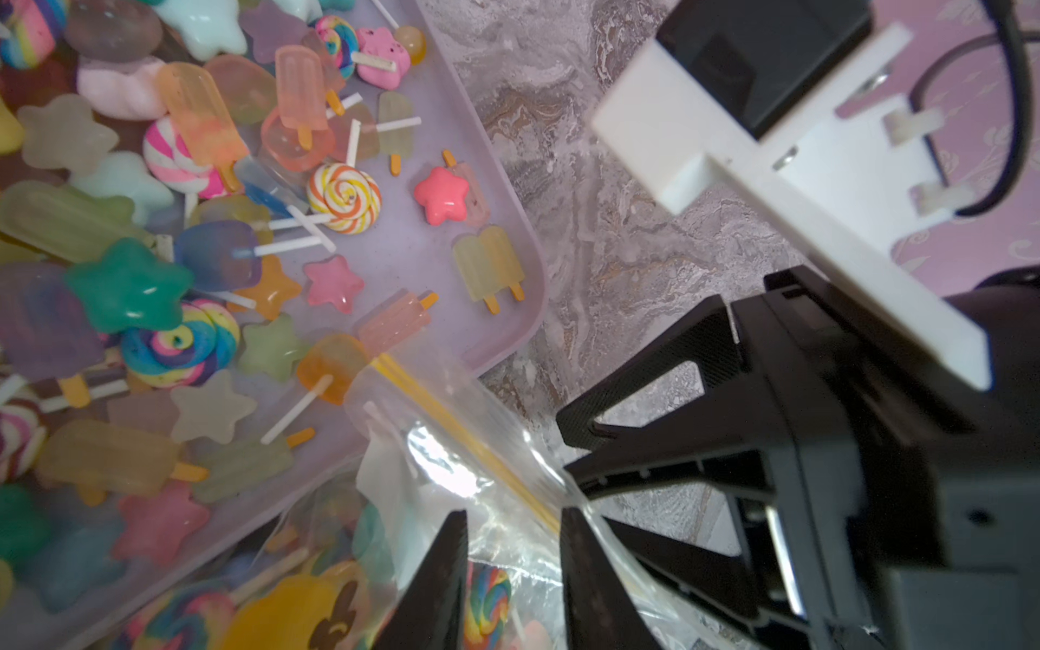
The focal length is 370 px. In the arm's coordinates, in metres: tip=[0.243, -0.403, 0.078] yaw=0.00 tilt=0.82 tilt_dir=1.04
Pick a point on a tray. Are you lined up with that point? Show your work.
Tray: at (398, 255)
Going straight down, the gripper lands at: (443, 483)
Gap right in the picture ~ -0.024 m
Gap up in the picture ~ 0.087 m
Picture right, in the arm's axes = (cos(yaw), sin(yaw)) = (cos(0.00), sin(0.00)) = (1.000, 0.000)
Picture up, in the arm's axes = (-sin(yaw), cos(yaw)) = (0.000, 1.000)
Move = gap right * picture right + gap up * picture up = -0.024 * (1.000, 0.000) + 0.087 * (0.000, 1.000) = (-0.024, 0.087) m
Target = tip + move = (0.243, -0.403) + (-0.024, 0.087) = (0.219, -0.316) m
Distance to move = sqrt((-0.024)**2 + 0.087**2) = 0.090 m
Lined up (within 0.02 m)? 0.090 >= 0.02, so no
